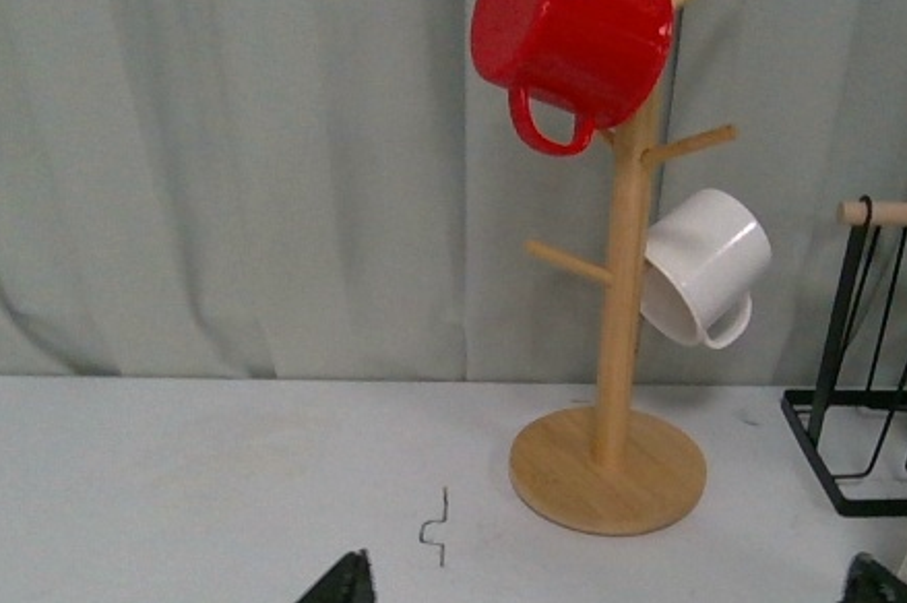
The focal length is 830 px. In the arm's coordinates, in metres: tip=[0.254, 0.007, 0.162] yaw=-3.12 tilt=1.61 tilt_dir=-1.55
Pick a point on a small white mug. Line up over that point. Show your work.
Small white mug: pixel (707, 250)
Going straight down, the gripper lands: below the image
Error right in the image ≈ 0.101 m
Error up in the image ≈ 0.361 m
Image right, in the arm's axes = (cos(yaw), sin(yaw)) = (cos(-3.12), sin(-3.12)) = (-1.000, -0.022)
Image up, in the arm's axes = (-sin(yaw), cos(yaw)) = (0.022, -1.000)
Move = error right × image right + error up × image up = 0.101 × (-1.000, -0.022) + 0.361 × (0.022, -1.000) = (-0.093, -0.363) m
Goal = tip + move = (0.254, 0.007) + (-0.093, -0.363) = (0.161, -0.356) m
Length of the move = √((-0.093)² + (-0.363)²) = 0.375 m
Already lined up (within 0.02 m)? 0.375 ≥ 0.02, so no
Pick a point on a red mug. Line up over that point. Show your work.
Red mug: pixel (569, 27)
Going straight down, the gripper lands: below the image
Error right in the image ≈ 0.012 m
Error up in the image ≈ 0.291 m
Image right, in the arm's axes = (cos(yaw), sin(yaw)) = (cos(-3.12), sin(-3.12)) = (-1.000, -0.022)
Image up, in the arm's axes = (-sin(yaw), cos(yaw)) = (0.022, -1.000)
Move = error right × image right + error up × image up = 0.012 × (-1.000, -0.022) + 0.291 × (0.022, -1.000) = (-0.006, -0.291) m
Goal = tip + move = (0.254, 0.007) + (-0.006, -0.291) = (0.248, -0.284) m
Length of the move = √((-0.006)² + (-0.291)²) = 0.291 m
Already lined up (within 0.02 m)? 0.291 ≥ 0.02, so no
